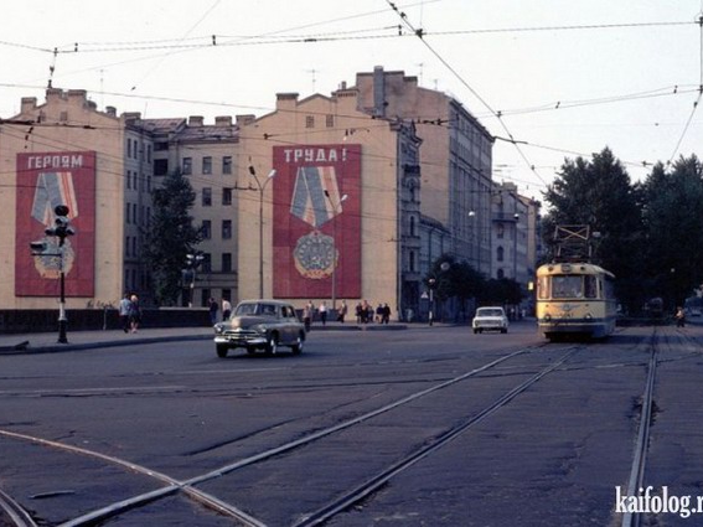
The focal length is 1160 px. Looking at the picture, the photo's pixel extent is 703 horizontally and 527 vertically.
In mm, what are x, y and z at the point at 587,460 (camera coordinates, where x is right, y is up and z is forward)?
(2365, -1979, 11699)

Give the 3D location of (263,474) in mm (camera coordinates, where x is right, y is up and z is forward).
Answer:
(-827, -1979, 10916)

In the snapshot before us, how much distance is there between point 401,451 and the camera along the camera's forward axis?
12489 mm

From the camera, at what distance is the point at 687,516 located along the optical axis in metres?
8.69

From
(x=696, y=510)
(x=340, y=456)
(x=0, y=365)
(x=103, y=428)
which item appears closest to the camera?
(x=696, y=510)

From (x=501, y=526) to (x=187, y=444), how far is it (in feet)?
18.9

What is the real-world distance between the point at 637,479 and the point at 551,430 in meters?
3.96

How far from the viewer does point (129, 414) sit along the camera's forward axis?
1672 centimetres

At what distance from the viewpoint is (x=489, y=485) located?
10.1 m

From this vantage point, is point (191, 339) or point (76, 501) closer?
point (76, 501)

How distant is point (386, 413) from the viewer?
1682 cm

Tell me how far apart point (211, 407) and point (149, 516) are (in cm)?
926

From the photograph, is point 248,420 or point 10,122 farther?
point 10,122

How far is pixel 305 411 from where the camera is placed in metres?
17.3

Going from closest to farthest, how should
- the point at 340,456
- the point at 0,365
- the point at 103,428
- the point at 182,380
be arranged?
the point at 340,456 → the point at 103,428 → the point at 182,380 → the point at 0,365

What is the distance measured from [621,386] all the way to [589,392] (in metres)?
1.78

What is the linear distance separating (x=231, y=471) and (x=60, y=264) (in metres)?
27.5

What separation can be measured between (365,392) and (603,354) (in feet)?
54.0

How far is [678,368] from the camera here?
2805cm

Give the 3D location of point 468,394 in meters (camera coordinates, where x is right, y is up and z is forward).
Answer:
(2.02, -2.28, 20.22)

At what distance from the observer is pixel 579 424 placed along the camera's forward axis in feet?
49.5

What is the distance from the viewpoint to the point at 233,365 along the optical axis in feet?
98.7

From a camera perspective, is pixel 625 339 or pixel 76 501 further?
pixel 625 339
